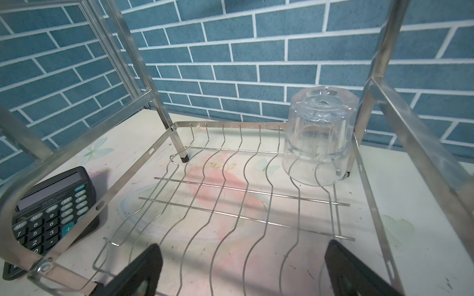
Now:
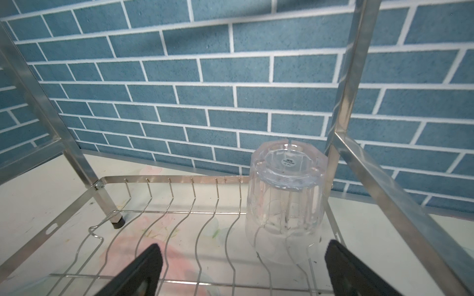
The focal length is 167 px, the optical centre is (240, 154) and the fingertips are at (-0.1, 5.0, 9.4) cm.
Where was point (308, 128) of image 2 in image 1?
[359, 78]
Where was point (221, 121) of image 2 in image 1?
[270, 76]
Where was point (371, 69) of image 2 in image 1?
[442, 6]
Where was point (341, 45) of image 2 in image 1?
out of view
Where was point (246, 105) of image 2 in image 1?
[296, 58]
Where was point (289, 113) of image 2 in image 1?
[340, 63]
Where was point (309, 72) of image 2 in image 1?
[367, 16]
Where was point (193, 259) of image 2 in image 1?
[243, 178]
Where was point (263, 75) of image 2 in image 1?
[316, 25]
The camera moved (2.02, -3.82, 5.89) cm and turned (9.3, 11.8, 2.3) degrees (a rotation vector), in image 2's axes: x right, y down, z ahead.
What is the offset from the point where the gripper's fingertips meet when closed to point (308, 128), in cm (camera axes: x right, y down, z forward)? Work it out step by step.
Same point in image 1: (359, 78)
Lens distortion: small, but non-square pixels can throw off triangulation
Depth by eye ≈ 28.9 cm
Right of the camera ≈ 11.7 cm
Down from the camera ≈ -4.3 cm
From the fingertips = (right, down, depth) - fingertips = (11.7, -4.3, 28.9) - (-0.1, 5.0, 9.4) = (11.8, -9.3, 19.5) cm
Between the fingers? no
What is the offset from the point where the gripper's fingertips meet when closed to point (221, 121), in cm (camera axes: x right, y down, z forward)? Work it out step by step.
Same point in image 1: (270, 76)
Lens distortion: small, but non-square pixels can throw off triangulation
Depth by eye ≈ 33.5 cm
Right of the camera ≈ -4.0 cm
Down from the camera ≈ -6.2 cm
From the fingertips = (right, down, depth) - fingertips = (-4.0, -6.2, 33.5) - (-0.1, 5.0, 9.4) = (-3.9, -11.2, 24.1) cm
Between the fingers? no
